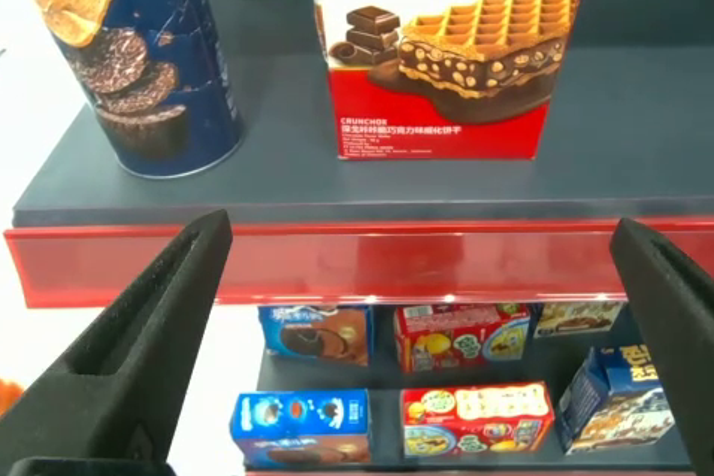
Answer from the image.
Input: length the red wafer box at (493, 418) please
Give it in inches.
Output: 6.0 inches
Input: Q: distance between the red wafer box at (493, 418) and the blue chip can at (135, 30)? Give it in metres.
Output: 0.450 metres
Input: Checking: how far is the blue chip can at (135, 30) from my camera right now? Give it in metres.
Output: 0.182 metres
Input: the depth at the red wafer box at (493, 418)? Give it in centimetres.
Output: 49.5 centimetres
